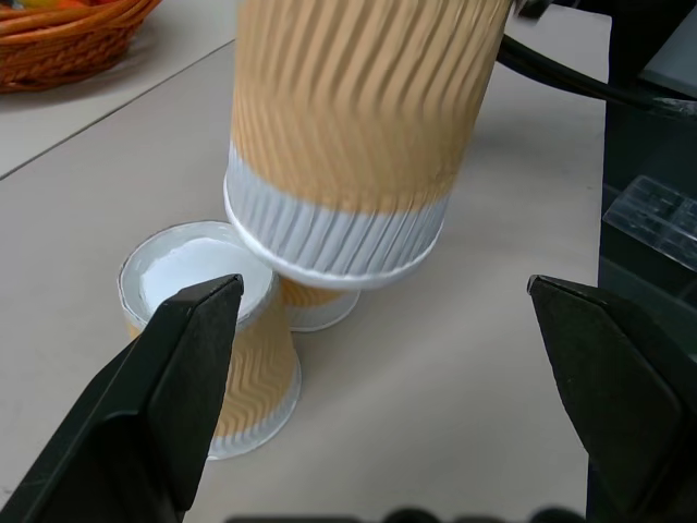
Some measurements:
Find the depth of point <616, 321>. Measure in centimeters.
About 7.2 centimeters

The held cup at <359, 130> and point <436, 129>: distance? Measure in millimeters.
About 19 millimeters

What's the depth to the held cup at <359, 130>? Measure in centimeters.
About 9.9 centimeters

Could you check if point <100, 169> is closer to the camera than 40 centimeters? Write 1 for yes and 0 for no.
1

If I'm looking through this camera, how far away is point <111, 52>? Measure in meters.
About 0.374 meters

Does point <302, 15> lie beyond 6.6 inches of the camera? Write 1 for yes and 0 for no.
0

